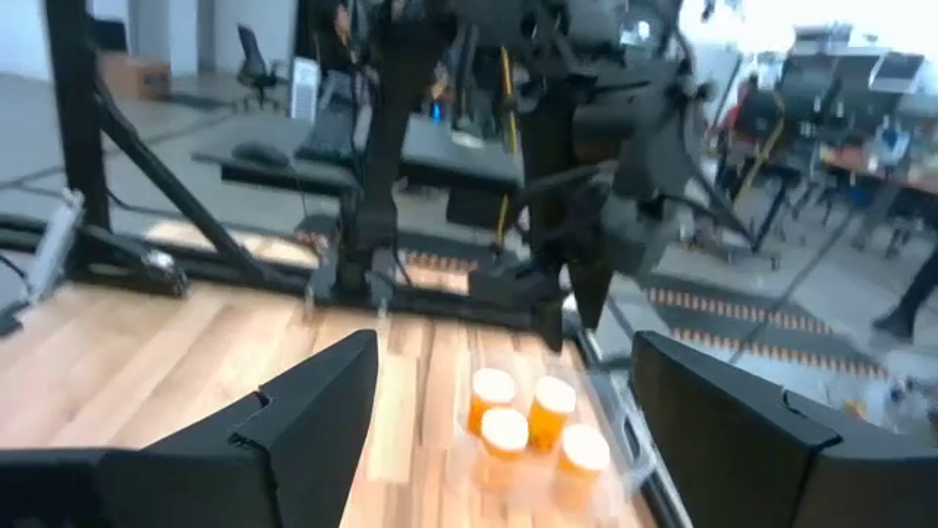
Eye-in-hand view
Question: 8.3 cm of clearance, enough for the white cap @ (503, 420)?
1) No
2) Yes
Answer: 2

